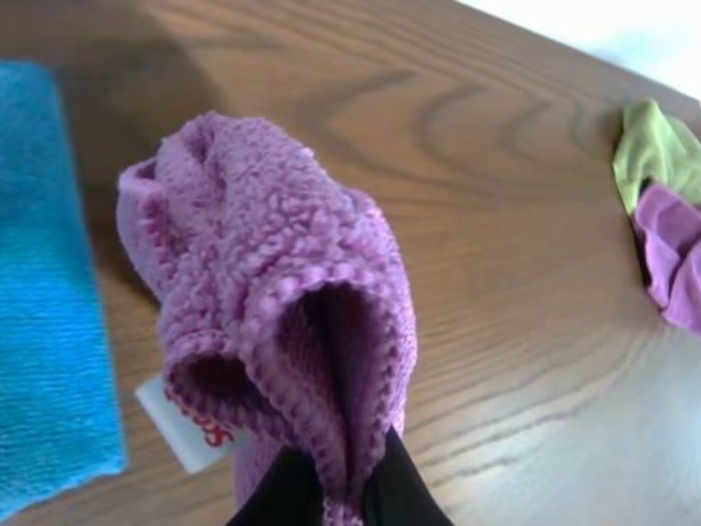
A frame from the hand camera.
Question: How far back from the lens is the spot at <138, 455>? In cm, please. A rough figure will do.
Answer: Approx. 18 cm

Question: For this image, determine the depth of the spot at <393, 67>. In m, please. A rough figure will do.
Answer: Approx. 0.31 m

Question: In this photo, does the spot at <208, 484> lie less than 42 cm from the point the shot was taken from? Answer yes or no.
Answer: Yes

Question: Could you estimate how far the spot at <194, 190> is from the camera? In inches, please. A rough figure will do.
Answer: Approx. 5 in

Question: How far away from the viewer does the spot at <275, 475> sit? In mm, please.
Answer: Approx. 66 mm

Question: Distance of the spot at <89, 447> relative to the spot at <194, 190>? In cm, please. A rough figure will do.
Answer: Approx. 9 cm

